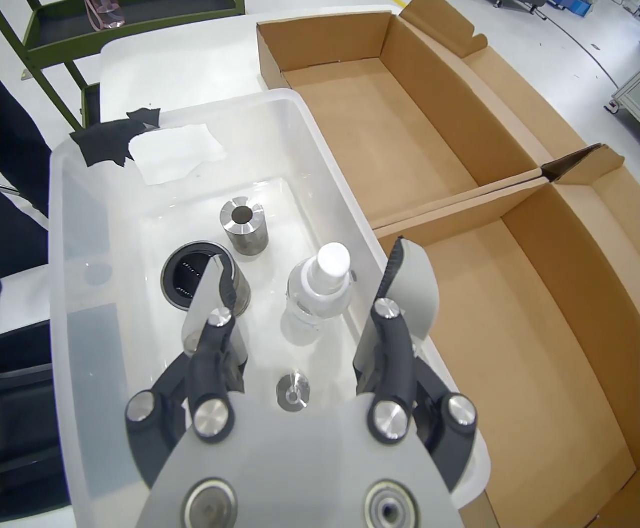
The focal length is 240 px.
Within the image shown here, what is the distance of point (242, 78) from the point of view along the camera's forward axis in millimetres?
351

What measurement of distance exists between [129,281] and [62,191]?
10.0cm

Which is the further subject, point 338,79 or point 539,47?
point 539,47

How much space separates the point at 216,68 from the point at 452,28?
1.318 feet

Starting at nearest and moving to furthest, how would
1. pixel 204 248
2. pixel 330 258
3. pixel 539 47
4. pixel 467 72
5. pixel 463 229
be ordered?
pixel 330 258
pixel 204 248
pixel 463 229
pixel 467 72
pixel 539 47

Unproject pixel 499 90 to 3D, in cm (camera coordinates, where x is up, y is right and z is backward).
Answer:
(29.9, 34.8, -39.2)

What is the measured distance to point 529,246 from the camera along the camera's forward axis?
0.25 meters

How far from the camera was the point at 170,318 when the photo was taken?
22.1 cm

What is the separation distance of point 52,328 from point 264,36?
1.265ft

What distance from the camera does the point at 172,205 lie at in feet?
0.86

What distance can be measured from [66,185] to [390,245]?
25.0 cm

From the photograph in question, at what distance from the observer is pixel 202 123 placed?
0.638 ft

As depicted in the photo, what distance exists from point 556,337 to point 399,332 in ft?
0.93

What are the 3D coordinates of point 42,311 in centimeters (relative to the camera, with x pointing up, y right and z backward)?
(-10.5, -51.0, -44.0)

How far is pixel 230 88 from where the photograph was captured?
13.46 inches

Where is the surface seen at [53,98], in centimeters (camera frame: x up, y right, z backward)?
(52.4, -83.3, -72.2)

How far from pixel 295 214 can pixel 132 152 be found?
0.508 ft

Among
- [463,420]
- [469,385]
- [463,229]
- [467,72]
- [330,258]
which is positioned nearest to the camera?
[463,420]

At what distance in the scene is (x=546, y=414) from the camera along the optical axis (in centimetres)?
20.0

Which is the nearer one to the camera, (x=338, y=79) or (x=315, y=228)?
(x=315, y=228)

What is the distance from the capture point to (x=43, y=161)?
572 millimetres

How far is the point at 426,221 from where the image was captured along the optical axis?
0.19 metres

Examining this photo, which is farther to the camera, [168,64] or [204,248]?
[168,64]
